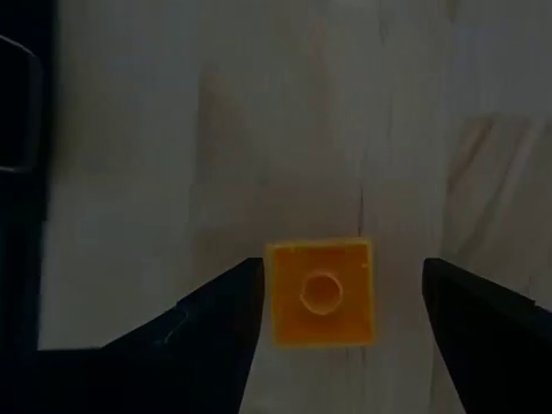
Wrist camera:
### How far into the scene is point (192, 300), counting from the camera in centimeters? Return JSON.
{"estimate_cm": 8}

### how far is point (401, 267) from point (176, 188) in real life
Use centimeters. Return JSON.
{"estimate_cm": 9}

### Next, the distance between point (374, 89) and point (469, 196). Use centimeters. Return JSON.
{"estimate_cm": 5}

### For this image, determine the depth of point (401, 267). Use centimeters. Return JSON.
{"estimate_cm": 13}

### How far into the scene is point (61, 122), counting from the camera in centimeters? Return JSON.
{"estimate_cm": 15}

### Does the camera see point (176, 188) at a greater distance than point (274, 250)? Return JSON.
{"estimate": true}

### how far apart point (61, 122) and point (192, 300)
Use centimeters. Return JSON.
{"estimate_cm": 11}

